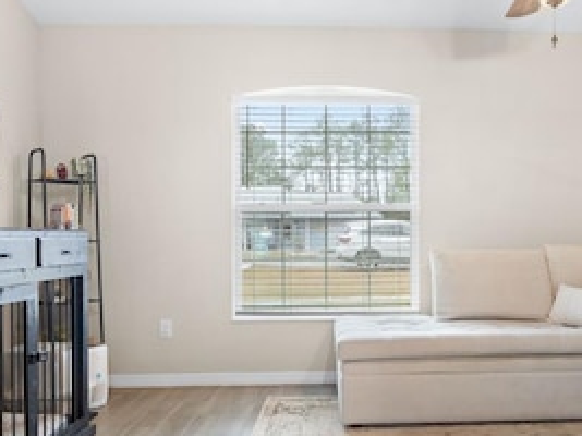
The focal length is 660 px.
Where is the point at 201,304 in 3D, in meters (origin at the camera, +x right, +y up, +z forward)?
(-0.60, -0.62, 4.71)

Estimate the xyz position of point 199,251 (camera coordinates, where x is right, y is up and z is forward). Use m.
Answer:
(-0.61, -0.25, 4.74)

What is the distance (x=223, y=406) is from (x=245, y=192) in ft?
4.99

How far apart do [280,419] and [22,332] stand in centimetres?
141

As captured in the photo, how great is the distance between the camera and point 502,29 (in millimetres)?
4628

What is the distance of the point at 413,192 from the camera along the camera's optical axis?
4.69 m

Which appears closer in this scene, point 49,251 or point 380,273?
point 49,251

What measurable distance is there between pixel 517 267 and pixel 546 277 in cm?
21

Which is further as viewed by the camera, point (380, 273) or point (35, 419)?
point (380, 273)

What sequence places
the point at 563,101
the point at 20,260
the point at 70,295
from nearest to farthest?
1. the point at 20,260
2. the point at 70,295
3. the point at 563,101

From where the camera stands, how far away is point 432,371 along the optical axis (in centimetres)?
343

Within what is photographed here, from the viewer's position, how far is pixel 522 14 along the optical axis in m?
3.12

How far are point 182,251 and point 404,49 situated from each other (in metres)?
2.11

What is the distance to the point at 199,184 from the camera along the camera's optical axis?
4.76 m

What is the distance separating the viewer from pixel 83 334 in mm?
3586

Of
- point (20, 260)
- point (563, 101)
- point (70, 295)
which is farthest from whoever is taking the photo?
point (563, 101)

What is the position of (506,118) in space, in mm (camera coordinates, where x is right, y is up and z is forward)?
(1560, 707, 4611)

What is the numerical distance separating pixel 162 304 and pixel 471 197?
231 cm

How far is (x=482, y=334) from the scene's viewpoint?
3454mm

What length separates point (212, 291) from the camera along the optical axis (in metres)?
4.71

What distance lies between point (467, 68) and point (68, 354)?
318 cm

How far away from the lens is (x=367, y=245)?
473cm

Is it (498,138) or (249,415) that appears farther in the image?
(498,138)
